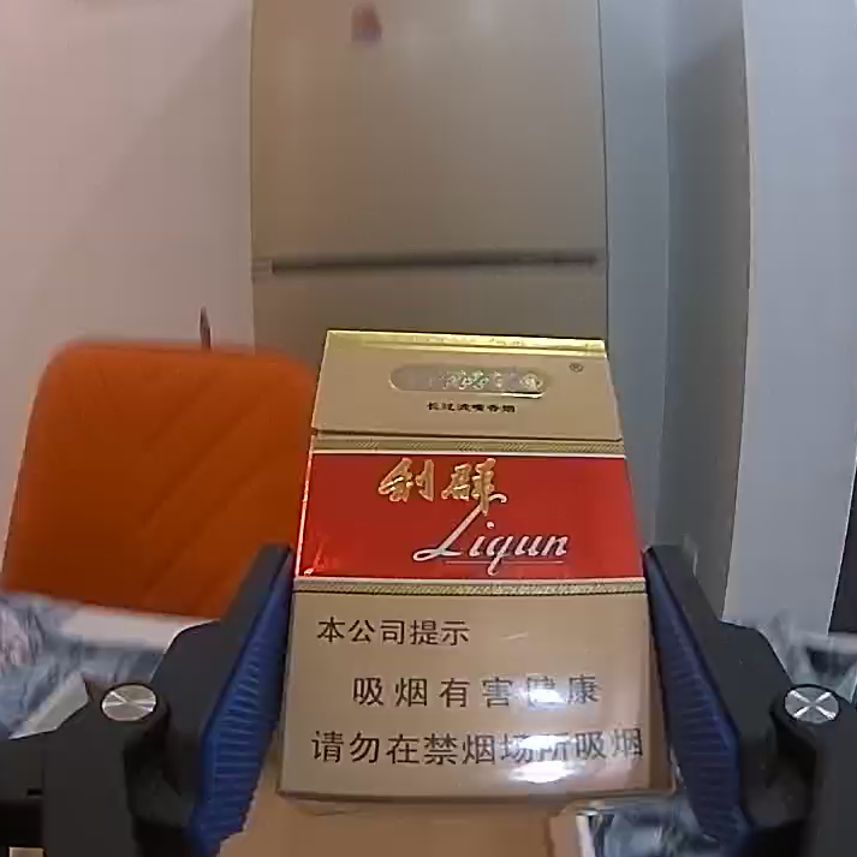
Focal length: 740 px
the box @ 472,612 physical width (m): 0.051
estimated depth of the box @ 472,612 (m): 0.099
